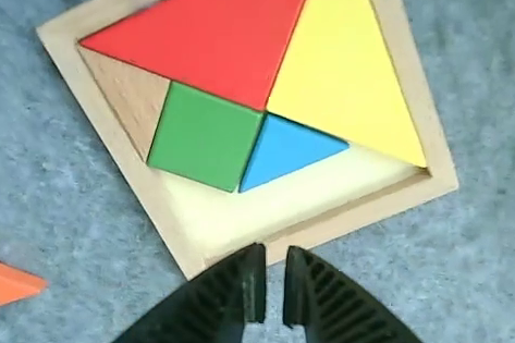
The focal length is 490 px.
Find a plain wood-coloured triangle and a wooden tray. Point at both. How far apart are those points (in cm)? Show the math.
Plain wood-coloured triangle: pixel (129, 96), depth ≈ 17.1 cm
Wooden tray: pixel (394, 48), depth ≈ 16.5 cm
Offset in the image plane ≈ 9.2 cm
Depth offset = 17.1 - 16.5 = 0.6 cm
Total distance = √(offset in the image plane² + depth offset²) = √(9.2² + 0.6²) = 9.2 cm
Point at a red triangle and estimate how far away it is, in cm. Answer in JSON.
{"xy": [222, 26], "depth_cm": 16.1}
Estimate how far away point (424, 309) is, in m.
0.22
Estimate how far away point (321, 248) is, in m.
0.21
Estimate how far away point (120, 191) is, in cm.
19.5
